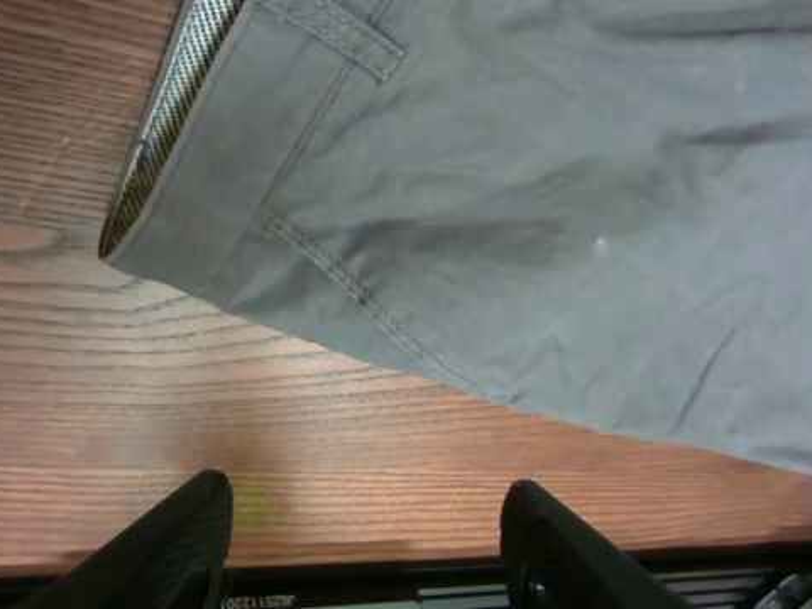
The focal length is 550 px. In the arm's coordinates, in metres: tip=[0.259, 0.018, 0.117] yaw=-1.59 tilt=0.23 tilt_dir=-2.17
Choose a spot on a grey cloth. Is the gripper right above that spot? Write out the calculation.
Grey cloth: pixel (550, 200)
Spot straight below the gripper: (299, 206)
Gap right in the image ≈ 0.100 m
Gap up in the image ≈ -0.005 m
Image right, in the arm's axes = (cos(yaw), sin(yaw)) = (cos(-1.59), sin(-1.59)) = (-0.019, -1.000)
Image up, in the arm's axes = (-sin(yaw), cos(yaw)) = (1.000, -0.019)
Move = gap right × image right + gap up × image up = 0.100 × (-0.019, -1.000) + (-0.005) × (1.000, -0.019) = (-0.007, -0.100) m
Target = tip + move = (0.259, 0.018) + (-0.007, -0.100) = (0.252, -0.082) m
Distance to move = √((-0.007)² + (-0.100)²) = 0.100 m
Lined up (within 0.02 m)? 0.100 ≥ 0.02, so no
